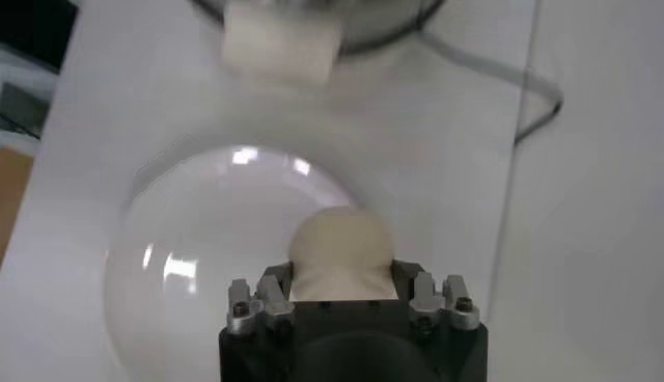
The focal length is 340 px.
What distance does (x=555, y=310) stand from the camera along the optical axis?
18.74 inches

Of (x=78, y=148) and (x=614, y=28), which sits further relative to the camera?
(x=614, y=28)

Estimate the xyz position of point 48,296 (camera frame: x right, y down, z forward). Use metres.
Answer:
(-0.330, 0.114, 0.390)

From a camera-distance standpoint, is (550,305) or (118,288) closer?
(118,288)

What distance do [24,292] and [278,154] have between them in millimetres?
330

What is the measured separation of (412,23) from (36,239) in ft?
1.53

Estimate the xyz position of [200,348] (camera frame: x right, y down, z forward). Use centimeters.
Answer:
(-15.9, 17.9, 40.3)

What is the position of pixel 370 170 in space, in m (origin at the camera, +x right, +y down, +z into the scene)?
(0.048, -0.035, 0.453)

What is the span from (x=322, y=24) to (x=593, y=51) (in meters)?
0.50

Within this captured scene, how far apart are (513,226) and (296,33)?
0.39 m

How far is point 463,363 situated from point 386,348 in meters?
0.03

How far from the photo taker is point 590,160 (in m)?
0.50

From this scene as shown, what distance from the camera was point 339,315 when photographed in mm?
157

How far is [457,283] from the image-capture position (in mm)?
177

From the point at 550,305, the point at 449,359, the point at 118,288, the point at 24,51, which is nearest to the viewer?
the point at 449,359

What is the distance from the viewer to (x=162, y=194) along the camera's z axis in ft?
1.29

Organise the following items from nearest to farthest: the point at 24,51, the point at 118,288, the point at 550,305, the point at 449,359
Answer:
1. the point at 449,359
2. the point at 118,288
3. the point at 550,305
4. the point at 24,51

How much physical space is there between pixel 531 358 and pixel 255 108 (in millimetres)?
502

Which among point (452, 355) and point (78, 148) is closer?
point (452, 355)

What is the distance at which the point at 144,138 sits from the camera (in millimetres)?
417

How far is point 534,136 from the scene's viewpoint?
0.49 m

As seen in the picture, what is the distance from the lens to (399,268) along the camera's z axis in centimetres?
23.2

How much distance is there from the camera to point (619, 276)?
0.49 meters
